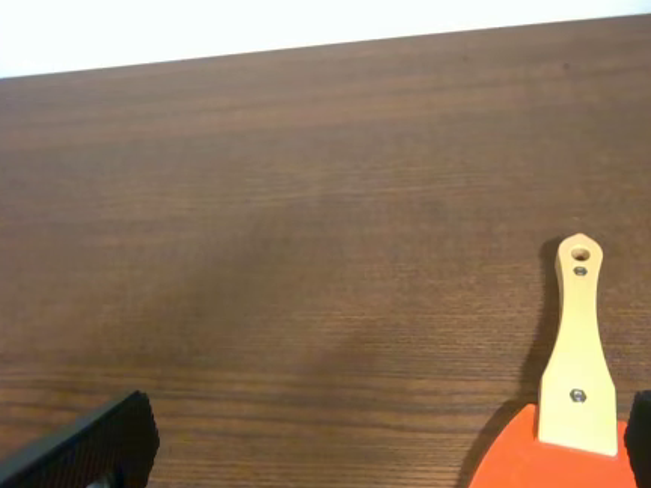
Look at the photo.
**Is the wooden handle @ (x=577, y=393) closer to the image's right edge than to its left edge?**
Yes.

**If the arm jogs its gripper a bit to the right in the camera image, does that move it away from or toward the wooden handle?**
Toward.

